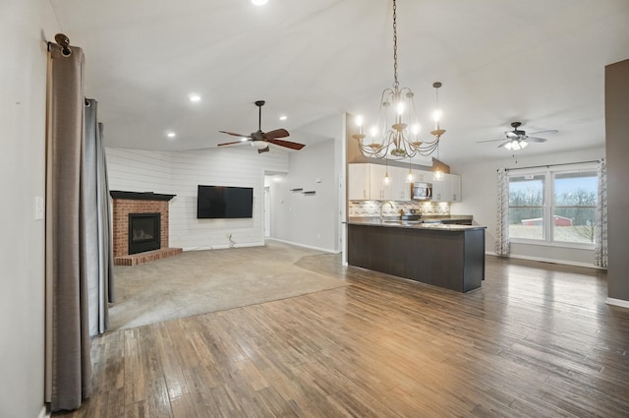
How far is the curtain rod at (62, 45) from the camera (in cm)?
176.7
